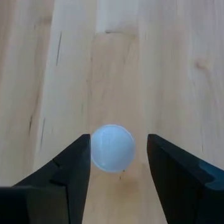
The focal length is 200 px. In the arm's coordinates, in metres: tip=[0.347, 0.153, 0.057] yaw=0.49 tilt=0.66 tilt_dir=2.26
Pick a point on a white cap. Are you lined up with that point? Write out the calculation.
White cap: at (113, 148)
Where the gripper would land, going straight down: (124, 144)
Gap right in the picture ≈ -0.007 m
Gap up in the picture ≈ -0.002 m
Picture right, in the arm's axes = (cos(yaw), sin(yaw)) = (cos(0.49), sin(0.49)) = (0.882, 0.471)
Picture up, in the arm's axes = (-sin(yaw), cos(yaw)) = (-0.471, 0.882)
Move = gap right × picture right + gap up × picture up = -0.007 × (0.882, 0.471) + (-0.002) × (-0.471, 0.882) = (-0.005, -0.005) m
New position = tip + move = (0.347, 0.153) + (-0.005, -0.005) = (0.342, 0.148) m
Distance to move = √((-0.005)² + (-0.005)²) = 0.007 m
Lined up (within 0.02 m)? 0.007 < 0.02, so yes
